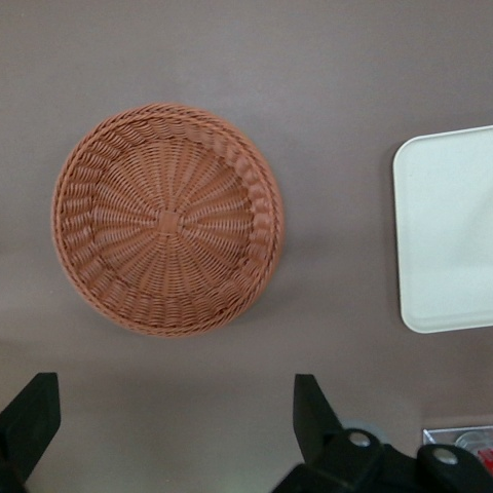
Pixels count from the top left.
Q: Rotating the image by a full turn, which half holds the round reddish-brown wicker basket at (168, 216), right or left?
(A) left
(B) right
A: (A) left
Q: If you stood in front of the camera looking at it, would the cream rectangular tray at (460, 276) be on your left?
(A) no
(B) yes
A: (B) yes
